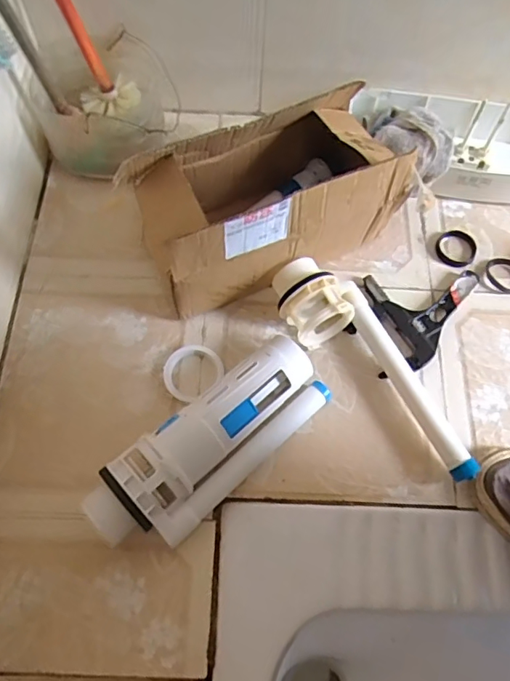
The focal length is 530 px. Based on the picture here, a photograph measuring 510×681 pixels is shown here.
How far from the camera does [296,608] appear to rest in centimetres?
55.1

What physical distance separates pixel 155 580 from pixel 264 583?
11.6cm

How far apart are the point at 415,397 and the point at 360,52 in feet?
1.545

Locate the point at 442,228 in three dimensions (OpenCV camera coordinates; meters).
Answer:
(0.268, -0.159, 0.750)

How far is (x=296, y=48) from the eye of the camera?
2.347 ft

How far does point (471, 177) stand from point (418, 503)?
17.30 inches

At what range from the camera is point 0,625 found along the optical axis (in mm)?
531

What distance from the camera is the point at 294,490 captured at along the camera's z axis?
596mm

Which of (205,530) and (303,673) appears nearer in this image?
(205,530)

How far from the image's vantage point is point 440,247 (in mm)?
733

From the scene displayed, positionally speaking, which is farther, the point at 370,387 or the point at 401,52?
the point at 401,52

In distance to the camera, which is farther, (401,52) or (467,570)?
(401,52)

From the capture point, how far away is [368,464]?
2.009ft

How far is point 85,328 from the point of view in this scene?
2.147 feet

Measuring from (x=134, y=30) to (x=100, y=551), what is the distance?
0.642 meters

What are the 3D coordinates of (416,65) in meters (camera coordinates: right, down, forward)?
(0.227, -0.387, 0.739)

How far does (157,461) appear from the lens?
527 mm

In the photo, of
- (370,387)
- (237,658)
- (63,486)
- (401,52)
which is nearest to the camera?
(237,658)

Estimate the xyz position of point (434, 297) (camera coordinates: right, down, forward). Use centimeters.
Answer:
(24.1, -5.8, 70.4)

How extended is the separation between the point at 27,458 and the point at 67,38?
0.532 meters

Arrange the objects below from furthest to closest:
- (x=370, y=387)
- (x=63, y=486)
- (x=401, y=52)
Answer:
(x=401, y=52) > (x=370, y=387) > (x=63, y=486)

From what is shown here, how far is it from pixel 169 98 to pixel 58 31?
0.532 feet

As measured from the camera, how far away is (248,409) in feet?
1.875
